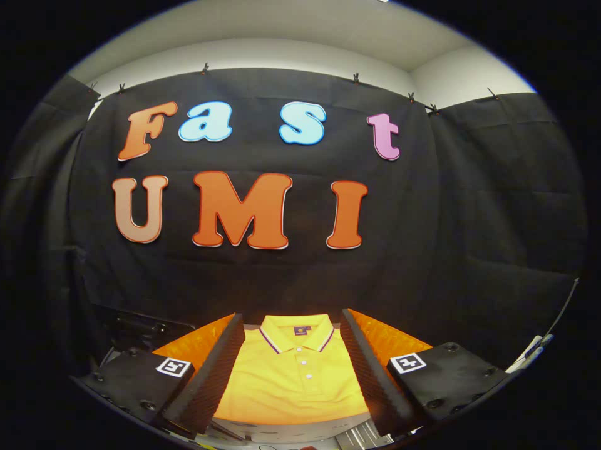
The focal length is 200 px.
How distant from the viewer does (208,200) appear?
27.41 inches

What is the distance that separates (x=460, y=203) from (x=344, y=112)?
797 millimetres

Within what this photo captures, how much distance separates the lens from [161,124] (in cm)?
61.8

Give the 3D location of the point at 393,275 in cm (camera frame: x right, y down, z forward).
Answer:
(45.4, 28.1, 87.7)

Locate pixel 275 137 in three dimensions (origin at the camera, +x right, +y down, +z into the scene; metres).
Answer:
(-0.095, -0.400, 0.730)

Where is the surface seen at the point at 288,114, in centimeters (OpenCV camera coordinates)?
(-4.4, -53.8, 73.2)

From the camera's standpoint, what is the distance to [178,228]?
2.236 ft

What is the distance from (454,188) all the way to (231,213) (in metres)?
1.11

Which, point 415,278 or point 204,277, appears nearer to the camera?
point 204,277

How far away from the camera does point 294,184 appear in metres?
0.76

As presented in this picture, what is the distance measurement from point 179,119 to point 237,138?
1.020ft

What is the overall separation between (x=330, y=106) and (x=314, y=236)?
2.245 feet

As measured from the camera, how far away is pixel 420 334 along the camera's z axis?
870 millimetres

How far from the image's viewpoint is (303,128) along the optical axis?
74.9cm

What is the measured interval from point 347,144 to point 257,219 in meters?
0.52

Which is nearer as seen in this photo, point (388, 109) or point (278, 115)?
point (278, 115)

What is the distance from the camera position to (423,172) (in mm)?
882

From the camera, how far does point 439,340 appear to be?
781 mm

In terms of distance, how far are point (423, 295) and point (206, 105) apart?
1558 mm

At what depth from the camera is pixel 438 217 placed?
2.999 ft

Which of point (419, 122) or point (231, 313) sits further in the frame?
point (419, 122)
